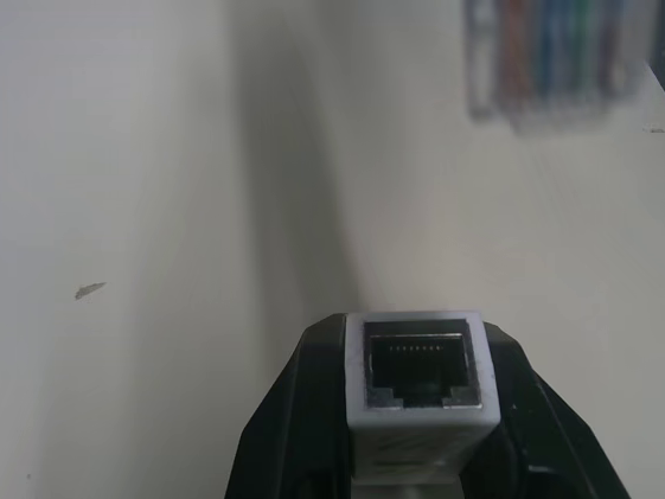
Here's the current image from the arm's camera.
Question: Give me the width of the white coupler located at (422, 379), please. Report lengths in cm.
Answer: The white coupler located at (422, 379): about 2.1 cm.

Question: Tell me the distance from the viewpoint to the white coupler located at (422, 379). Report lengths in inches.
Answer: About 2.7 in from the camera.

